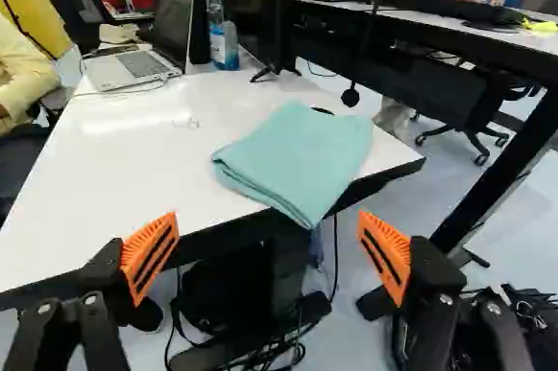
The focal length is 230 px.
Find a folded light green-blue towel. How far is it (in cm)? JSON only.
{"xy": [300, 159], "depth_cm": 35.6}
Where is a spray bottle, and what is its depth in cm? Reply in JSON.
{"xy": [222, 24], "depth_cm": 64.1}
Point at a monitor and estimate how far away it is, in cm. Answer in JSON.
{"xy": [260, 0], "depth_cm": 54.2}
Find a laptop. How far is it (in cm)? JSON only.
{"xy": [144, 63], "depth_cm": 71.7}
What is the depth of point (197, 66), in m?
0.74
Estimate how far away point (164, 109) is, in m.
0.50
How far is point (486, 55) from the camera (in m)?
0.34
